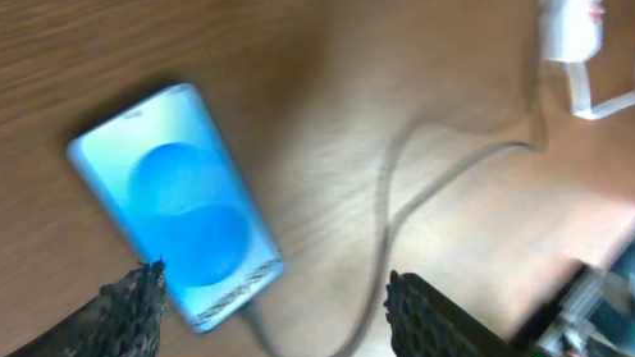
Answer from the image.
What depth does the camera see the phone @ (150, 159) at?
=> About 237 millimeters.
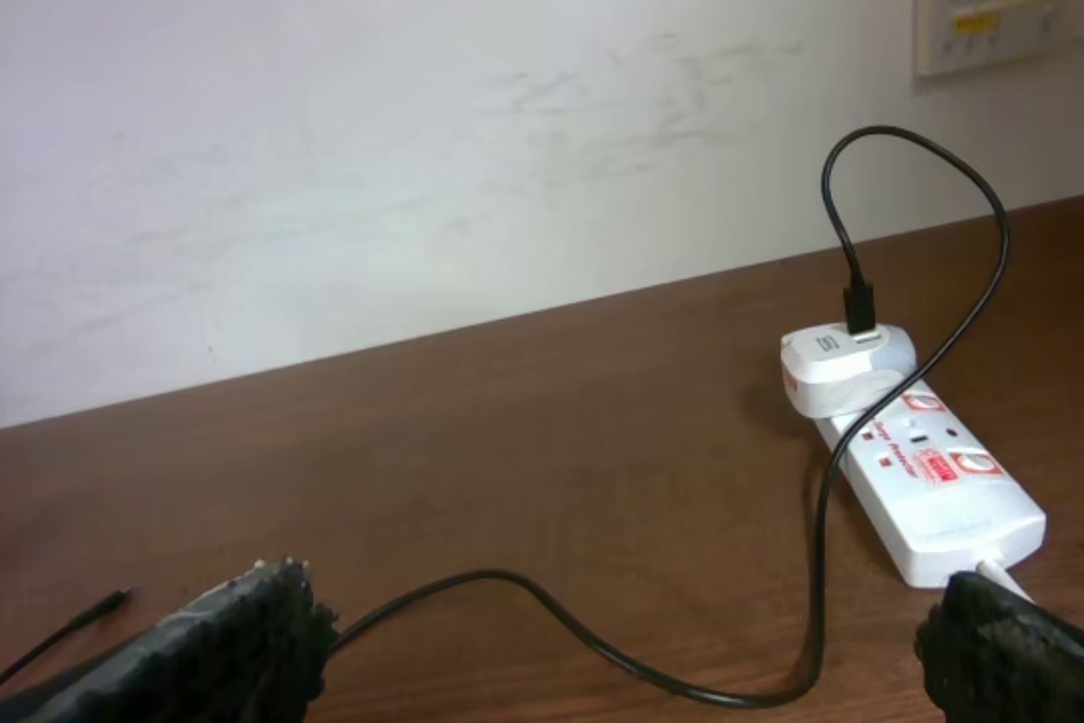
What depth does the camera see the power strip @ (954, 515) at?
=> About 284 millimeters.
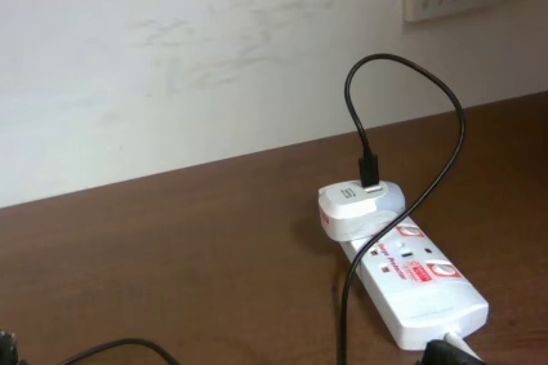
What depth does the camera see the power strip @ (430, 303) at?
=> About 284 millimeters.
